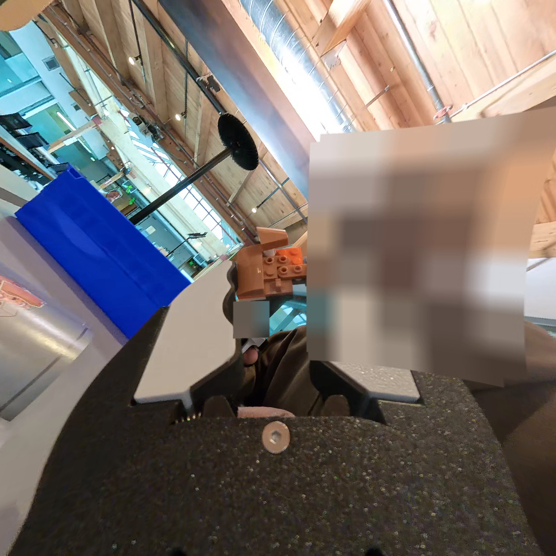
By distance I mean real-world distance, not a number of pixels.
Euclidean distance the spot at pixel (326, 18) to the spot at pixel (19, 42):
22.3 feet.
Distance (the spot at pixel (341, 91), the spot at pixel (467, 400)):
9.9 feet.
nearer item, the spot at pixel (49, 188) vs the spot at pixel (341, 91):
The spot at pixel (49, 188).
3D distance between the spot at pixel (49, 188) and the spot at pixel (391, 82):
9.2 feet.
